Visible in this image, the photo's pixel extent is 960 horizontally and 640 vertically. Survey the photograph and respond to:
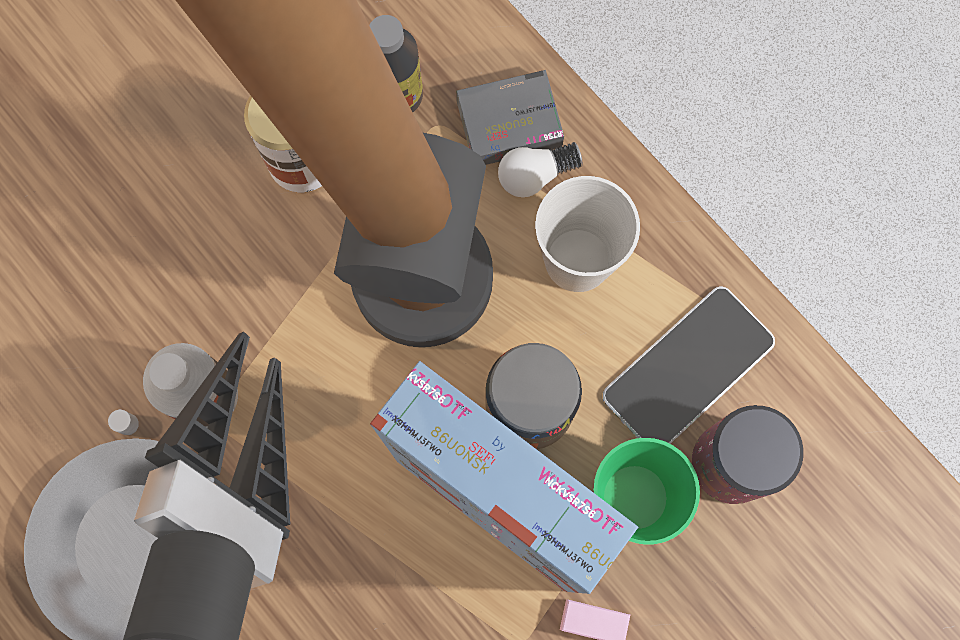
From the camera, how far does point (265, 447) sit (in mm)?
724

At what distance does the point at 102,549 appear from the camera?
1063 mm

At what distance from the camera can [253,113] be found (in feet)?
3.363

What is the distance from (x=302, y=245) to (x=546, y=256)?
252 millimetres

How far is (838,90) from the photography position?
73.12 inches

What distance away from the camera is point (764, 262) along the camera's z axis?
1799mm

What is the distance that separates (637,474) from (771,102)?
3.160 feet

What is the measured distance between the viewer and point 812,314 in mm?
1781

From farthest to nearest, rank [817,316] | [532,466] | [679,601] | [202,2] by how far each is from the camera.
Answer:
[817,316], [679,601], [532,466], [202,2]

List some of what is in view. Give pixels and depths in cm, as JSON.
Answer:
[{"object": "cup", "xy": [586, 231], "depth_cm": 112.3}]

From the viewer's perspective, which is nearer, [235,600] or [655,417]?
[235,600]

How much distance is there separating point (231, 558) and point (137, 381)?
19.72 inches

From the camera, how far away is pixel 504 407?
98.0cm

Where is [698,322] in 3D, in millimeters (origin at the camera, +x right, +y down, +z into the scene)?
(200, 2, 1100)

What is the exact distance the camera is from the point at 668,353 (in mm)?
1094

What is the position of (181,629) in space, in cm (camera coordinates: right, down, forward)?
(-15.0, 15.5, 60.2)

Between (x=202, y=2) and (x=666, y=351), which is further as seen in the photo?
(x=666, y=351)

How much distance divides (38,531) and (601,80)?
113.9 centimetres
